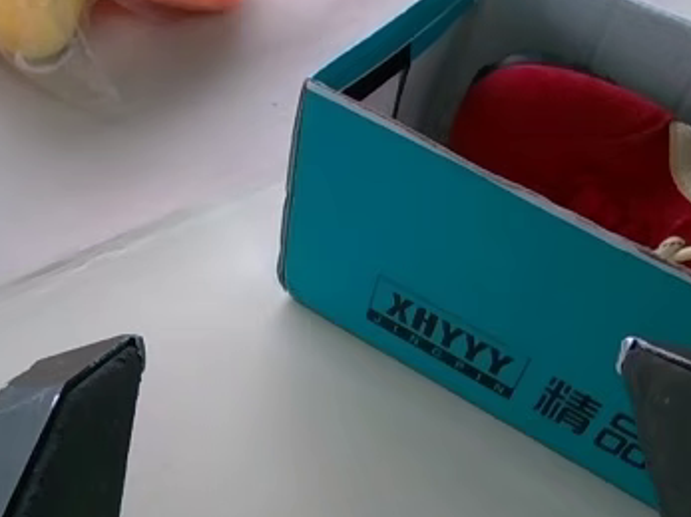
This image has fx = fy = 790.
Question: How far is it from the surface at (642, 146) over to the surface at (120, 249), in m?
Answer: 0.191 m

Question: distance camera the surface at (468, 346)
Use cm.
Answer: 23.9 cm

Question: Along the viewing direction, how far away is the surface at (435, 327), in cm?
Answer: 24.3 cm

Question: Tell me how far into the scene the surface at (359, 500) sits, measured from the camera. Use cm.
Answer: 22.4 cm

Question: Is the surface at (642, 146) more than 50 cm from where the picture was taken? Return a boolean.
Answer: false

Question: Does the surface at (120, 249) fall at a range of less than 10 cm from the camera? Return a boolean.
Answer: false

